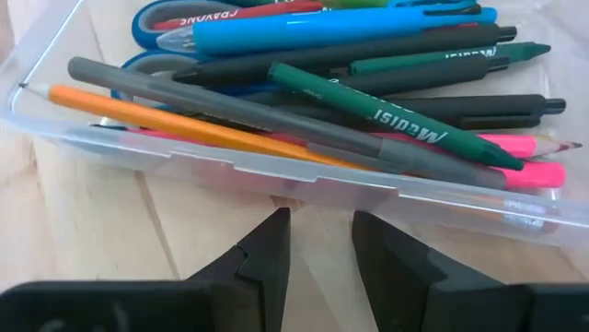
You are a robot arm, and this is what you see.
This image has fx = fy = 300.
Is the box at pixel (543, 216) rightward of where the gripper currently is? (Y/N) Y.
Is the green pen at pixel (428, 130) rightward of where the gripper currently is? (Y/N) Y.
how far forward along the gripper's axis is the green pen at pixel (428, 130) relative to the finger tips 0.007 m.
